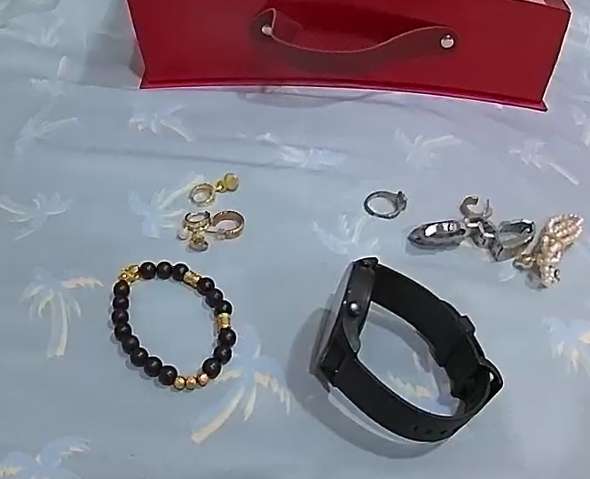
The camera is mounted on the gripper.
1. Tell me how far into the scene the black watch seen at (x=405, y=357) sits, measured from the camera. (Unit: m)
about 0.239 m
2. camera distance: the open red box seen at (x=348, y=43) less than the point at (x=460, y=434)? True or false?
false
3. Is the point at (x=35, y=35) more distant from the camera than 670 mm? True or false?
false
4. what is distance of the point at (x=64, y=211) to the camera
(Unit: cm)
about 29.7 cm
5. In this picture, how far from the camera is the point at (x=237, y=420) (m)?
about 0.212 m
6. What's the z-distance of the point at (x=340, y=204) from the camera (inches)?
about 12.2 in
